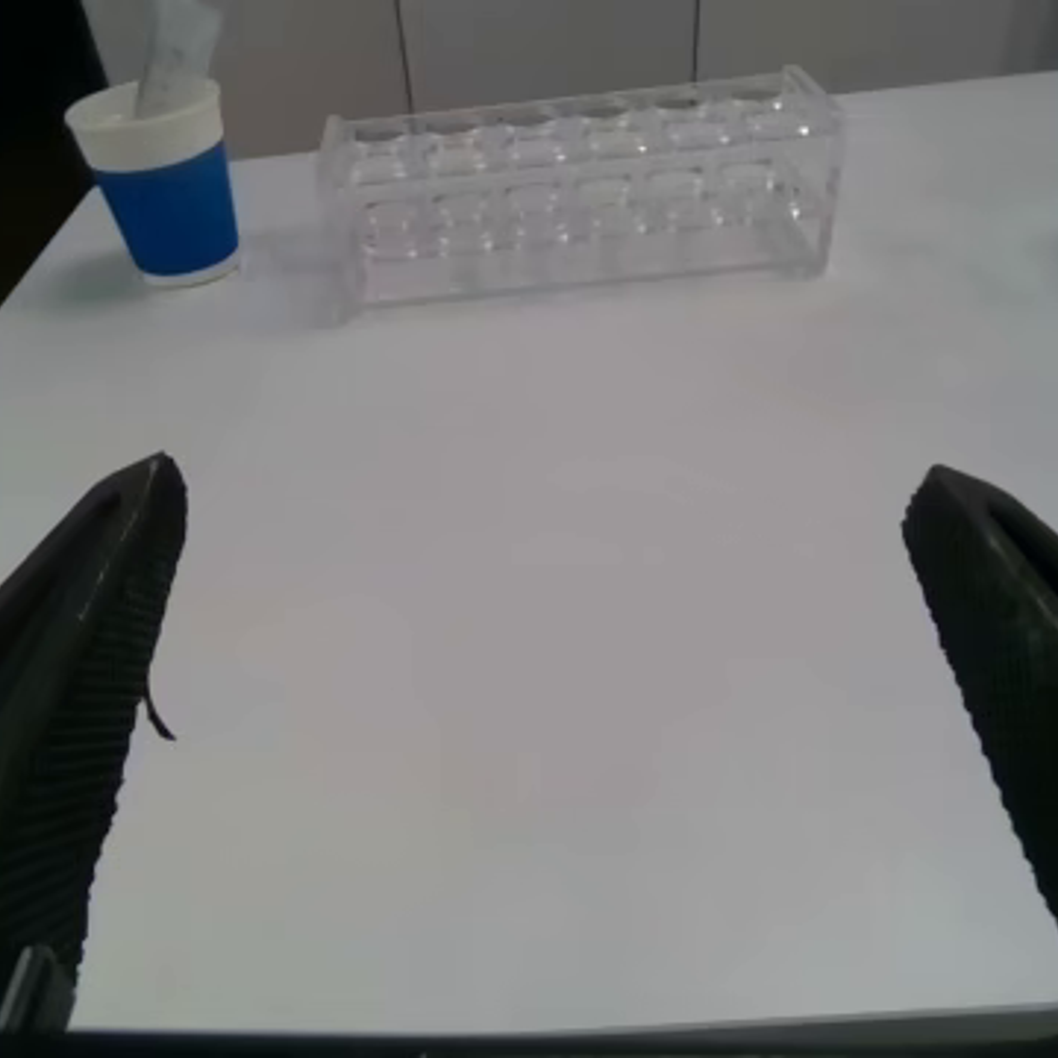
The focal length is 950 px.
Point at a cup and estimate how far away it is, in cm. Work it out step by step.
Location: (157, 157)
Opposite edges: (144, 120), (165, 286)
Size in pixels = sqrt((165 - 144)**2 + (286 - 120)**2) = 167 px
Real size ~ 8.7 cm
Depth = focal length * real size / size in pixels = 950 * 8.7 / 167 = 49.5 cm
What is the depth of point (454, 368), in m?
0.427
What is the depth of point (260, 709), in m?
0.293
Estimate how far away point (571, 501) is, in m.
0.350
